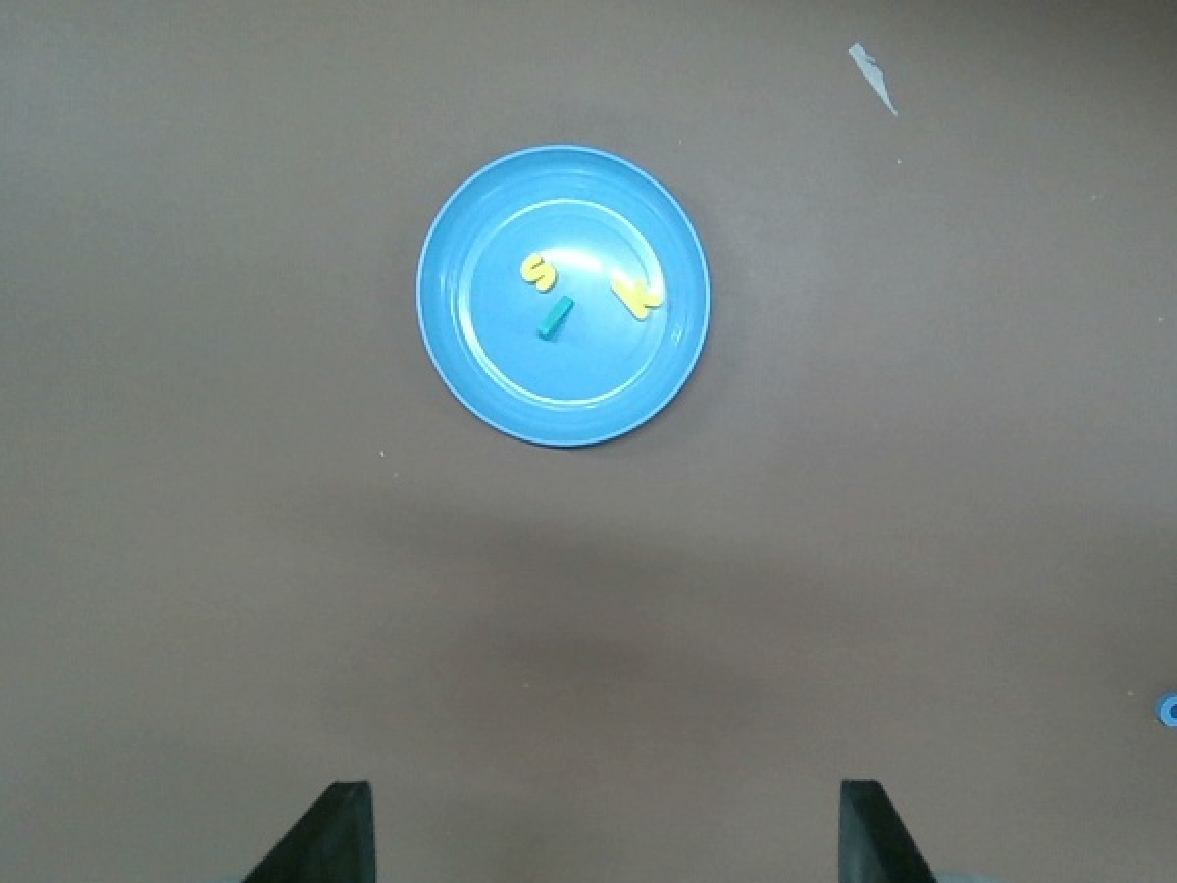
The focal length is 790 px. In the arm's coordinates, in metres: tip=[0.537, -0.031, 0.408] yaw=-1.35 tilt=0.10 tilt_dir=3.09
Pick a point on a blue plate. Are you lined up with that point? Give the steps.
Blue plate: pixel (513, 376)
Going straight down, the gripper lands at: (660, 478)
Error right in the picture ~ -0.102 m
Error up in the picture ~ 0.076 m
Picture right, in the arm's axes = (cos(yaw), sin(yaw)) = (cos(-1.35), sin(-1.35)) = (0.219, -0.976)
Picture up, in the arm's axes = (-sin(yaw), cos(yaw)) = (0.976, 0.219)
Move = error right * picture right + error up * picture up = -0.102 * (0.219, -0.976) + 0.076 * (0.976, 0.219) = (0.052, 0.116) m
New position = tip + move = (0.537, -0.031) + (0.052, 0.116) = (0.589, 0.085) m
Length of the move = sqrt(0.052**2 + 0.116**2) = 0.127 m
Lined up (within 0.02 m)? 0.127 >= 0.02, so no
